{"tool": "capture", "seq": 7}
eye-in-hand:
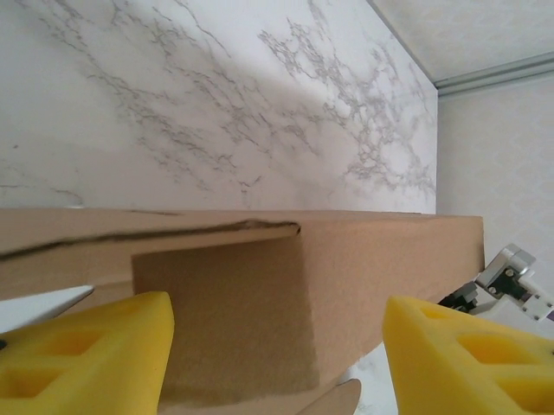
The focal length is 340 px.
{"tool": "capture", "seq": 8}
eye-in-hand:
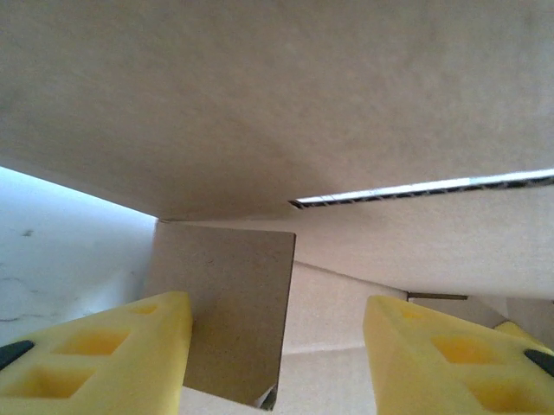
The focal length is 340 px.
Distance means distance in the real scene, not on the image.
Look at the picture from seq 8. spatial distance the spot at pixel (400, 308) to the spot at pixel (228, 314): 0.04 meters
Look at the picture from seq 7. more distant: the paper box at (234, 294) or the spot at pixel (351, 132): the spot at pixel (351, 132)
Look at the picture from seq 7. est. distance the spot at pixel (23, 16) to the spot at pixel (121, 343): 0.21 meters
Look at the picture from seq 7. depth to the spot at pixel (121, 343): 0.07 meters
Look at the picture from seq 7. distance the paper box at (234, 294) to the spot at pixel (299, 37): 0.35 meters
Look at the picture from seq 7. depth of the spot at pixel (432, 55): 0.69 meters
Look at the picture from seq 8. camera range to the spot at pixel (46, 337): 0.07 meters
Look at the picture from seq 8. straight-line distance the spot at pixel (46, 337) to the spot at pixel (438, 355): 0.08 meters
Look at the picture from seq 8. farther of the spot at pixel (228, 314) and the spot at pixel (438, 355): the spot at pixel (228, 314)
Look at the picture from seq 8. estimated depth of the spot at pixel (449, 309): 0.30 meters
